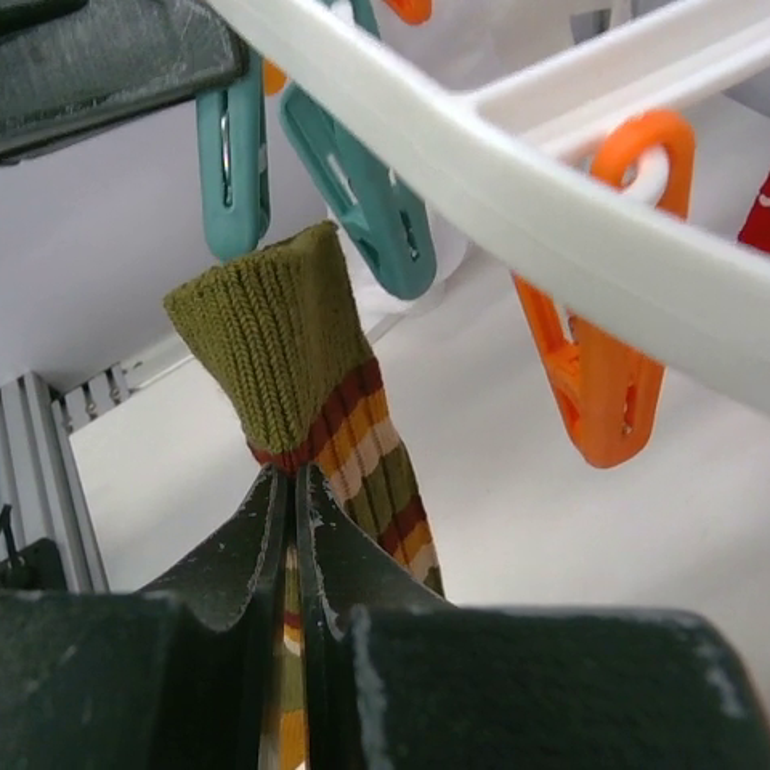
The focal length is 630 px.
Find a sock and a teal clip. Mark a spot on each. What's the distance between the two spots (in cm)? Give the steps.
Sock: pixel (268, 320), depth ≈ 13.6 cm
Teal clip: pixel (230, 113), depth ≈ 14.8 cm
Offset in the image plane ≈ 5.1 cm
Depth offset = 14.8 - 13.6 = 1.2 cm
Distance = sqrt(offset in the image plane^2 + depth offset^2) = sqrt(5.1^2 + 1.2^2) = 5.2 cm
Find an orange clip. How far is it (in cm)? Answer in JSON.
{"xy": [607, 384], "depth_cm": 12.2}
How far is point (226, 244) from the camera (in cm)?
15.9
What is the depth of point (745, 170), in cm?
53.0
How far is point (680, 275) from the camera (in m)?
0.067
